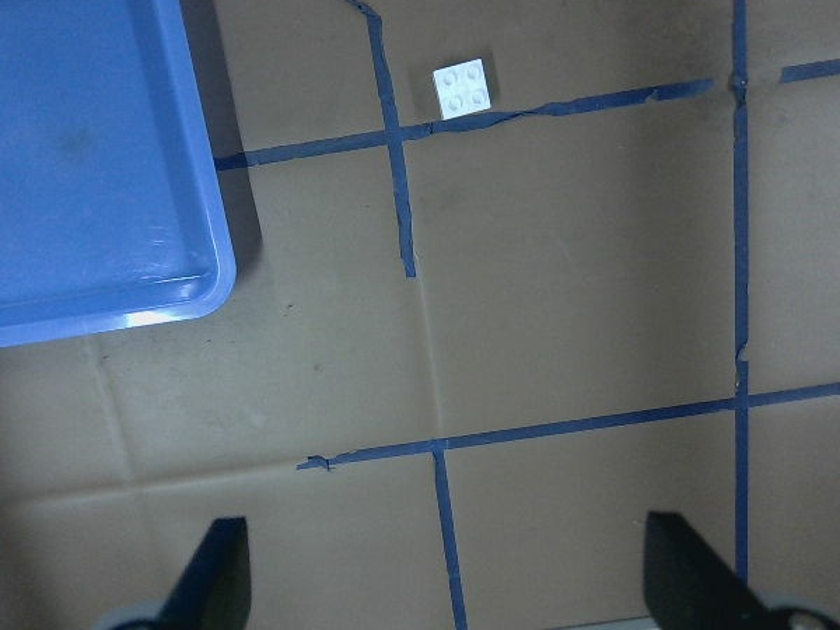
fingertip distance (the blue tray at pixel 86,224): 15.8 in
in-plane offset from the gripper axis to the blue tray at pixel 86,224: left: 9.3 in, then up: 2.9 in
